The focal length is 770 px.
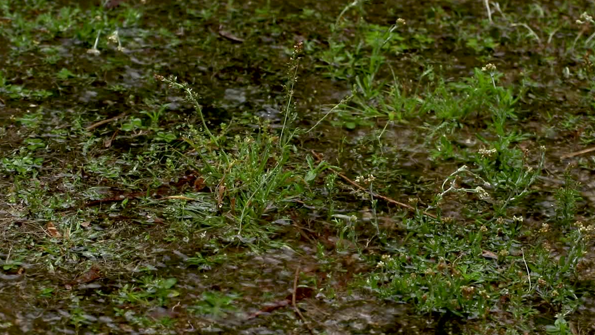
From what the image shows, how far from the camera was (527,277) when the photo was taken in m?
2.99

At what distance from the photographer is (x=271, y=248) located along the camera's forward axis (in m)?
3.09

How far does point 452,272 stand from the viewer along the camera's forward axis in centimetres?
291

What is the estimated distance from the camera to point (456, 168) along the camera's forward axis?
3.66 metres

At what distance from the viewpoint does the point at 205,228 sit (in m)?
3.16

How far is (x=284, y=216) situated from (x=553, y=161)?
1.42 meters

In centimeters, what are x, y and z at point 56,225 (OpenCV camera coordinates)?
(-98, 24, 311)

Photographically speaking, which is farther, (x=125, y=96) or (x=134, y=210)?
(x=125, y=96)

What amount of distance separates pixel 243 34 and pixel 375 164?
1465 millimetres

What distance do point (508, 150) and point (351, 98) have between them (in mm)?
797

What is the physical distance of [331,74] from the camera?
4314mm

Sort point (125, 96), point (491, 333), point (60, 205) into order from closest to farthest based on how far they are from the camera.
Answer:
point (491, 333), point (60, 205), point (125, 96)

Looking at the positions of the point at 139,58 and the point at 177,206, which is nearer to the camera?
the point at 177,206

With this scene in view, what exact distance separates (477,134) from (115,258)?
1918 mm

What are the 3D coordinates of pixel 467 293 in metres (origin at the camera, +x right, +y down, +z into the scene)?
(0.62, 0.46, 2.81)

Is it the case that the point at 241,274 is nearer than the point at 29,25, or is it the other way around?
the point at 241,274

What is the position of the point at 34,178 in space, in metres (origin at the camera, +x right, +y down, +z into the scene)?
(-1.16, 0.05, 3.37)

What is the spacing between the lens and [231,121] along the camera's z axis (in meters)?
3.83

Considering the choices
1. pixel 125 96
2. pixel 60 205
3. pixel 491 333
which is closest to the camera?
pixel 491 333

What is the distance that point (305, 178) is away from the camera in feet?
11.2

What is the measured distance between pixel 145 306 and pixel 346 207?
1014 mm

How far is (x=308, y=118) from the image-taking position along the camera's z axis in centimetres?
394

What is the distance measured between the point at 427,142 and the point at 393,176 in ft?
1.21
